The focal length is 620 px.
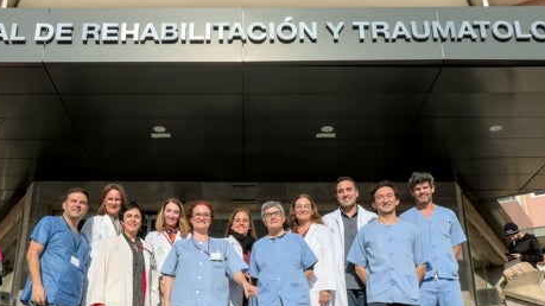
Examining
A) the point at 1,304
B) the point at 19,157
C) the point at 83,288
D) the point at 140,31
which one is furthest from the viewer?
the point at 19,157

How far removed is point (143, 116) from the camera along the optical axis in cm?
1095

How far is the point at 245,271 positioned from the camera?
5373 millimetres

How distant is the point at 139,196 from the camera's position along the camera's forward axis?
14136 millimetres

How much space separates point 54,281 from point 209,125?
6.78m

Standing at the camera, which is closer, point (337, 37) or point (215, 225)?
point (337, 37)

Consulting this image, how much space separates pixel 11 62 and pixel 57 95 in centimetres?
123

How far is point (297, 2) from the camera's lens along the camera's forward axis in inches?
658

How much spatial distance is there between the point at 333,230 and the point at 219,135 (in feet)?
20.5

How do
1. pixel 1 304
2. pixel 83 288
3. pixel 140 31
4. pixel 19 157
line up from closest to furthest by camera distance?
pixel 83 288 → pixel 140 31 → pixel 1 304 → pixel 19 157

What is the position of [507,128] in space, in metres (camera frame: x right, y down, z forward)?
(4.27, -0.43, 11.57)

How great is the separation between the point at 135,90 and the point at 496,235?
12.3 m

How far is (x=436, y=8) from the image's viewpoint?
9417mm

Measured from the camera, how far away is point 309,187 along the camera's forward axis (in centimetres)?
1446

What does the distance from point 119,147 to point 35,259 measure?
7.70 m

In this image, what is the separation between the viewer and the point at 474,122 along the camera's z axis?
11.4 meters

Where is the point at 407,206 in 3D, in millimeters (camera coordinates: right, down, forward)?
(3041, 1222, 14149)

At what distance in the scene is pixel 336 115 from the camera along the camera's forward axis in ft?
36.2

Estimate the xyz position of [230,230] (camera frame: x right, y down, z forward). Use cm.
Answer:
(-43, 80, 634)

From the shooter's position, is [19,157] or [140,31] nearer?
[140,31]

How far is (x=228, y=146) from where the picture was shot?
40.7 feet

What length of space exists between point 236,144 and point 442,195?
5.20 metres

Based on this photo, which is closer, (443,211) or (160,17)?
(443,211)
